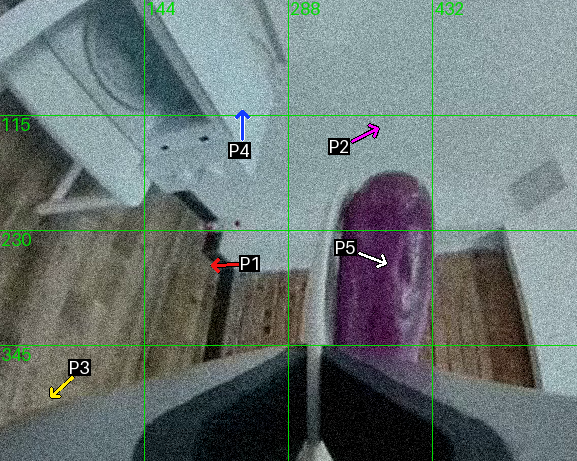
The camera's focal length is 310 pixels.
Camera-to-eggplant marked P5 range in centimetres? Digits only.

12.2

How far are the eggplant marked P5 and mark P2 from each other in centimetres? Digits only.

89.8

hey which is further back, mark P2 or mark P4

mark P2

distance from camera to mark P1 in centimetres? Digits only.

158.6

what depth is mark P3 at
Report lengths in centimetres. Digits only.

74.2

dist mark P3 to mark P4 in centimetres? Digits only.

97.6

